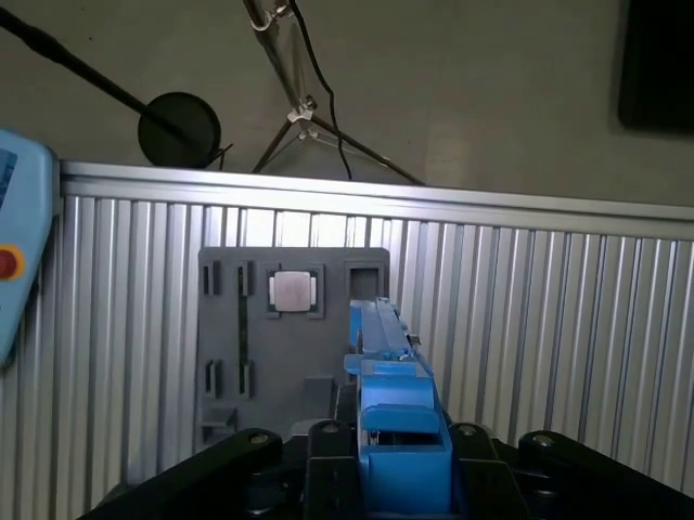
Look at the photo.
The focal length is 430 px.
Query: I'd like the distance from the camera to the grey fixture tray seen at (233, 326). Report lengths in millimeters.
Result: 459 mm
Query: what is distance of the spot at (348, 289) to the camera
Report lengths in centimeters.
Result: 45.2 cm
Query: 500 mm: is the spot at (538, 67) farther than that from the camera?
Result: Yes
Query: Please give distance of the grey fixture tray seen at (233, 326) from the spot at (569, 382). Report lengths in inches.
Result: 15.0 in
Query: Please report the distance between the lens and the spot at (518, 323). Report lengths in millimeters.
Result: 482 mm
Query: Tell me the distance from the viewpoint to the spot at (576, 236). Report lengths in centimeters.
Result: 48.0 cm
